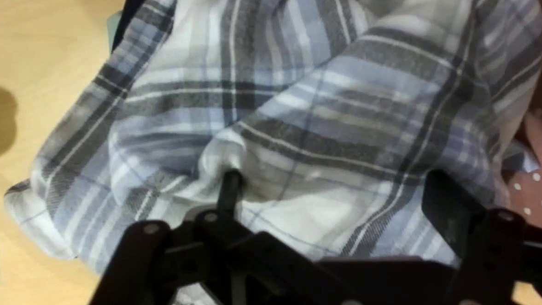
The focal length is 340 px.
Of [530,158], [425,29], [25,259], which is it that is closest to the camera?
[425,29]

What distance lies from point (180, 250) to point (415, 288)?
7.0cm

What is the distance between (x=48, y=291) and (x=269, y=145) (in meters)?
0.436

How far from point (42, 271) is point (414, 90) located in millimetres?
474

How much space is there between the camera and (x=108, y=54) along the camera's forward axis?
1.045ft

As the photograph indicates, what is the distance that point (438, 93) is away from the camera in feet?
0.472

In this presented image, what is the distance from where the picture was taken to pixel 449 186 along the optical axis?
0.142m

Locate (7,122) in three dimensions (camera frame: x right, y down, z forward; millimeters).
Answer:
(-276, -32, 354)

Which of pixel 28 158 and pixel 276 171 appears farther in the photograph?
pixel 28 158

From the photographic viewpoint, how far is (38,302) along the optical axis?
1.436ft

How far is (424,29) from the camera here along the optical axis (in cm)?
14.0

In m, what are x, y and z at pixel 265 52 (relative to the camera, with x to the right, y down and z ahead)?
(-0.003, -0.047, 0.157)

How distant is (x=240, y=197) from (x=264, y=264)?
5.9 cm

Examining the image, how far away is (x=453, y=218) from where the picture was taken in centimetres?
13.6

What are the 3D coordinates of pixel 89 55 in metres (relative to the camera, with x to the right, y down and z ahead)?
(-0.172, -0.093, 0.321)

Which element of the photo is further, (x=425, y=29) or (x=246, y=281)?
(x=425, y=29)

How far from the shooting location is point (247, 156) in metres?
0.148

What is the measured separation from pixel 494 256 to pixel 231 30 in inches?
5.18

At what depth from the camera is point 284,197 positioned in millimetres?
153

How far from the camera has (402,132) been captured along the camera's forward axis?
14.7cm

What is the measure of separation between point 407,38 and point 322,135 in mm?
53

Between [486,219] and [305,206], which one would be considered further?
[305,206]

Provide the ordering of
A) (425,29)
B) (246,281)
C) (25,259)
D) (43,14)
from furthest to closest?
(25,259) → (43,14) → (425,29) → (246,281)
